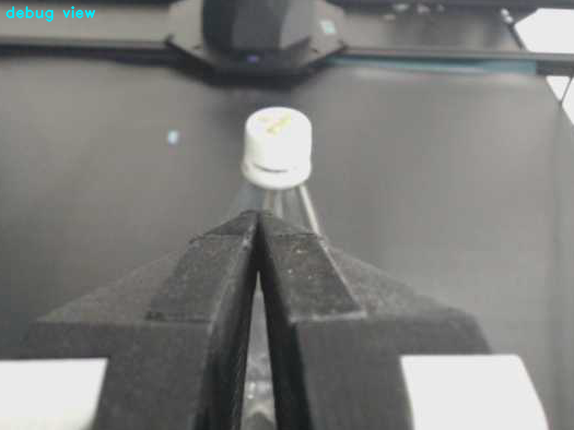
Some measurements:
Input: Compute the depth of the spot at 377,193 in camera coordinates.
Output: 566 millimetres
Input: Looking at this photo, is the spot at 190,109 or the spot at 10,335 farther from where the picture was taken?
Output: The spot at 190,109
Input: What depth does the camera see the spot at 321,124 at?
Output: 644 millimetres
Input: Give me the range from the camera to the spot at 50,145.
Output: 598 millimetres
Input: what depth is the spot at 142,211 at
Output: 534 millimetres
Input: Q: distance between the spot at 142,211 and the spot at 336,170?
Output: 165 millimetres
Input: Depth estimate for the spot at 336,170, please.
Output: 587 millimetres
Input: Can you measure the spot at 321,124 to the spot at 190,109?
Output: 125 millimetres
